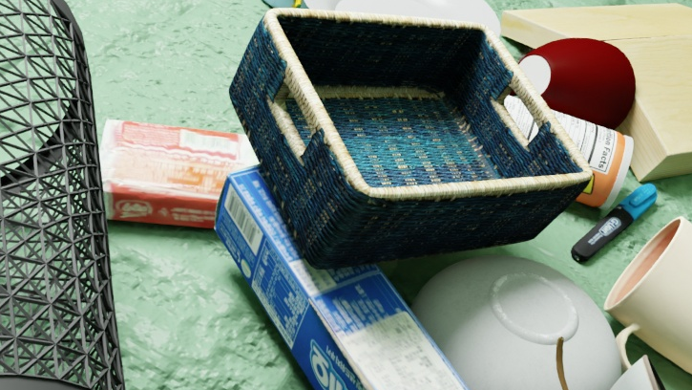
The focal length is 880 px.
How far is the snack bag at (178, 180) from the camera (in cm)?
60.4
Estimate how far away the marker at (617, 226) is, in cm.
68.7
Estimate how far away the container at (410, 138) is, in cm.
54.2
